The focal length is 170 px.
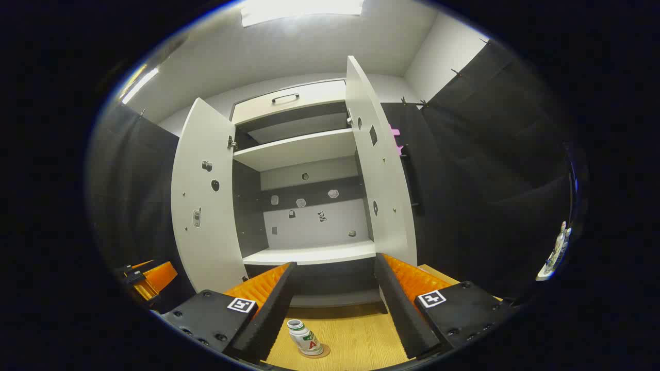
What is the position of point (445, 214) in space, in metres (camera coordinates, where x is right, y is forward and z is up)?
(0.728, 0.856, -0.179)

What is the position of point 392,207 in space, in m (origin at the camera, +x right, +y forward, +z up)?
(0.114, 0.285, -0.039)

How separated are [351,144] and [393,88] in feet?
5.37

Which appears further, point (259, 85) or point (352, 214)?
point (259, 85)

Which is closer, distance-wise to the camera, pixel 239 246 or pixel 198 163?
pixel 198 163

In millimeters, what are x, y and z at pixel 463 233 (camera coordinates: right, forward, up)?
(866, 784, -328)

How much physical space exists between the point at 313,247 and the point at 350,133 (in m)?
0.57

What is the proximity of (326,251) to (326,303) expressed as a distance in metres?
0.24

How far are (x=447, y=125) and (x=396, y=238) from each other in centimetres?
104.8

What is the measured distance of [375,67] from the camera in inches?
59.10

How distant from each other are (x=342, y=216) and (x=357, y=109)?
1.799 feet

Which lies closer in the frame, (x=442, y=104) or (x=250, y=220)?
(x=250, y=220)

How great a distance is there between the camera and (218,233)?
40.3cm

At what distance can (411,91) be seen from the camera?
5.039ft

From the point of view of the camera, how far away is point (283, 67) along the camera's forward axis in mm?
1483

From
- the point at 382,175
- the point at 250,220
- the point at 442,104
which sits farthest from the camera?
the point at 442,104

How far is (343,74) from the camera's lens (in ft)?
5.38

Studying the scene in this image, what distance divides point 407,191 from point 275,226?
2.308ft

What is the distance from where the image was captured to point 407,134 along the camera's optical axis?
95.8cm

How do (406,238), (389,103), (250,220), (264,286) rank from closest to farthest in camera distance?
(264,286), (406,238), (250,220), (389,103)

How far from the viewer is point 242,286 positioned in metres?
0.09

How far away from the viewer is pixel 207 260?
0.32 metres

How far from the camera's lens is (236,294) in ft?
0.24
